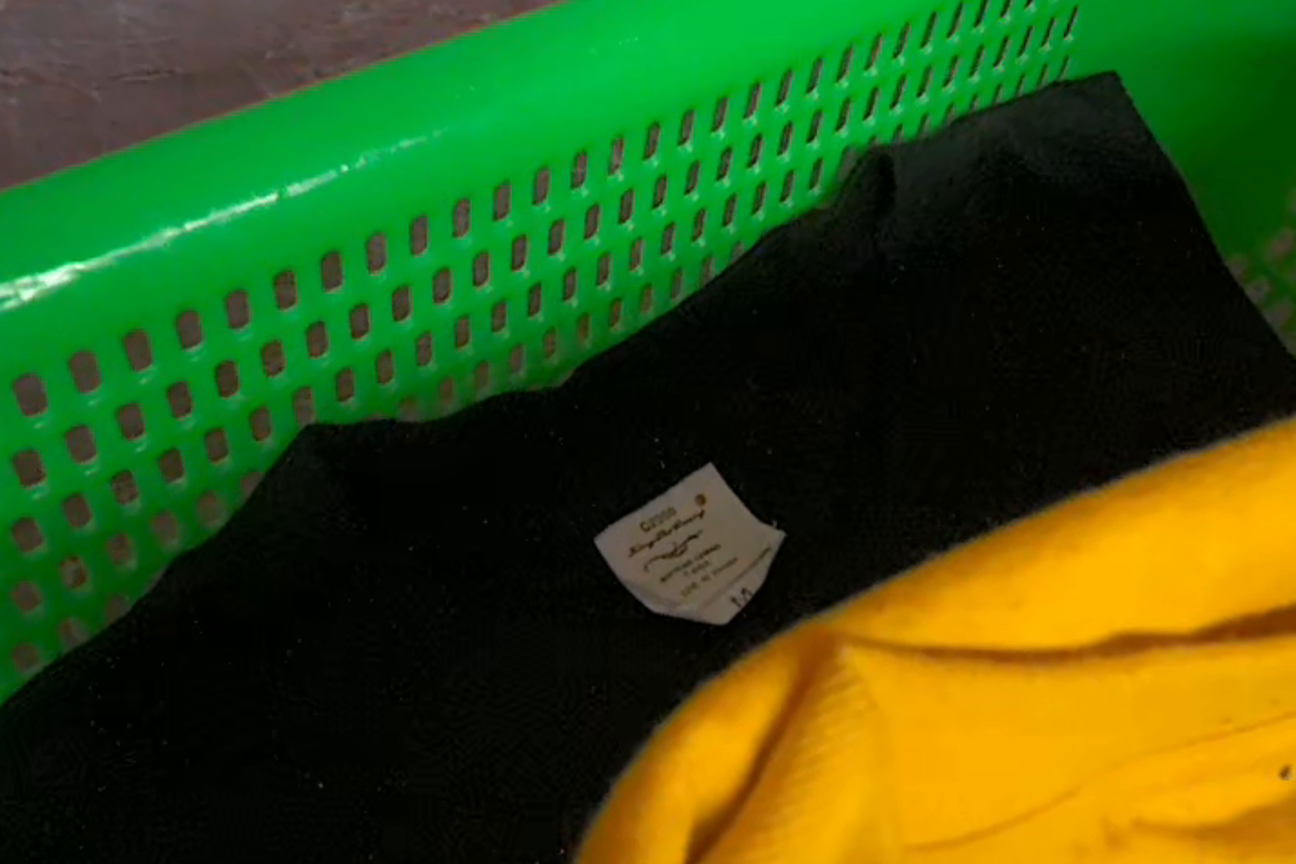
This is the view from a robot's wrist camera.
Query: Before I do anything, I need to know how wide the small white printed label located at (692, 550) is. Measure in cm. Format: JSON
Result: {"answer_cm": 2.7}
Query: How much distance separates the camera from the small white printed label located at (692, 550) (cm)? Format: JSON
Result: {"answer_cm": 23.7}
